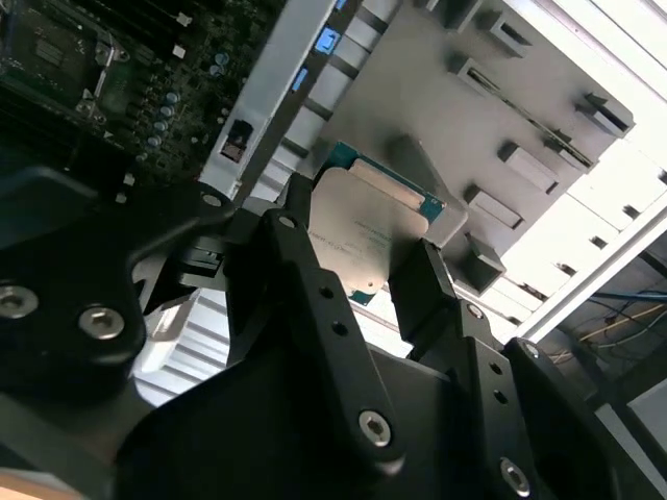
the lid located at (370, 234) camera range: 145 mm
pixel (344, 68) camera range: 332 mm
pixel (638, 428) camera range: 1210 mm
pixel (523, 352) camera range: 107 mm
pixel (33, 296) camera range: 60 mm
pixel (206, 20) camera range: 298 mm
